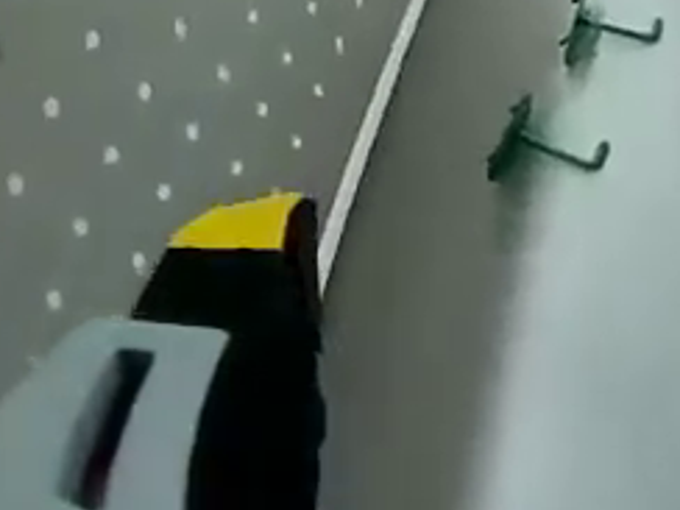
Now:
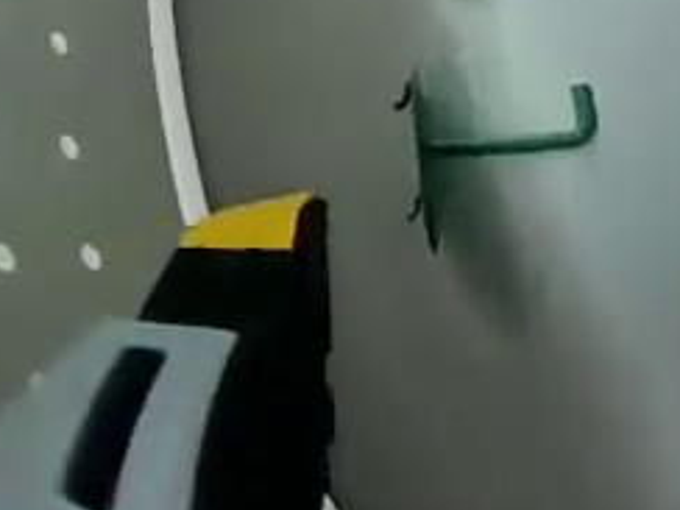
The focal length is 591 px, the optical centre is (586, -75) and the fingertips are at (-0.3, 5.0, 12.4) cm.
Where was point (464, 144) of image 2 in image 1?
[534, 140]
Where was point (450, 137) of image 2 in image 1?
[529, 133]
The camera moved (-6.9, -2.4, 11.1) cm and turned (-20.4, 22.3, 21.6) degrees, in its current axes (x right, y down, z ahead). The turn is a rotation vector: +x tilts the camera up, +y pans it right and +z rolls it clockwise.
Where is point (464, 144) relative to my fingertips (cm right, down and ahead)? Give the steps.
Match in image 1: (534, 140)
Lens distortion: large, but it has little effect on this depth
Without the rotation = (534, 140) rotated by (20.4, -22.3, -21.6) degrees = (347, -20)
Parallax in y = -20 - 144 = -164 px
Pixels from centre = -20 - (-75) = 55 px
Depth = (focal length * move down - pixels from centre * move ahead) / parallax = (591 * (-2.4) - 55 * 11.1) / (-164) = (-1418.4 - 610.5) / (-164) = -2028.9 / (-164) = 12.4 cm
Right of the camera ≈ -2.7 cm
Down from the camera ≈ 4.9 cm
Offset = (right, down, depth) - fingertips = (-2.7, 4.9, 12.4) - (-0.3, 5.0, 12.4) = (-2.4, -0.1, 0.0) cm
Is that point where the fingertips would close? maybe
